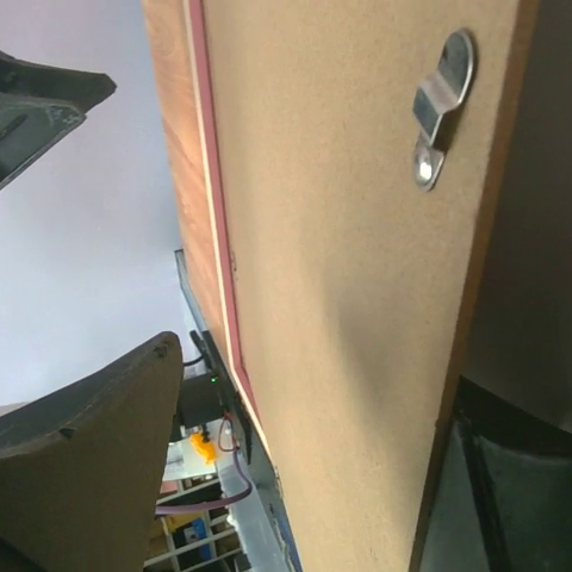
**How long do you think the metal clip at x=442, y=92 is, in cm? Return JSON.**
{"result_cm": 2.8}

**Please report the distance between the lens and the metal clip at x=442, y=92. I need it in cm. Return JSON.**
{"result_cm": 8.5}

